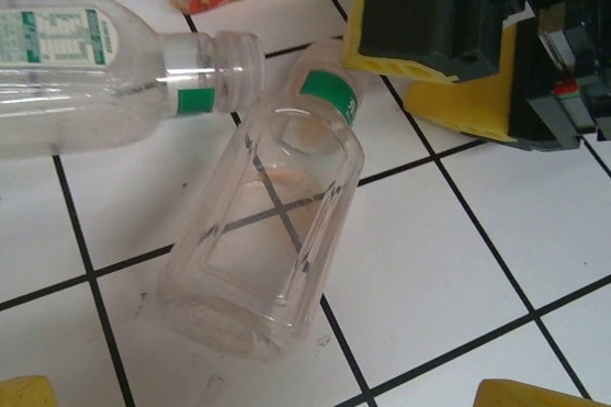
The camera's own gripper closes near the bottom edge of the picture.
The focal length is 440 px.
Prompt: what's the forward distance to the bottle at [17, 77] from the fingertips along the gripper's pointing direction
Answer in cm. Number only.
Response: 12.1

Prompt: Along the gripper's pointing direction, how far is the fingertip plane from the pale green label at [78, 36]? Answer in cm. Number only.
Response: 13.6

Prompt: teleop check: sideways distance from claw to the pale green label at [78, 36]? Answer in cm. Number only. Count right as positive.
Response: -7.9

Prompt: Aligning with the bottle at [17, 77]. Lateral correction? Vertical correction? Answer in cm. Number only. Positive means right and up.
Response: -10.2, 5.4

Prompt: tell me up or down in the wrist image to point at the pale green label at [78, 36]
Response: up

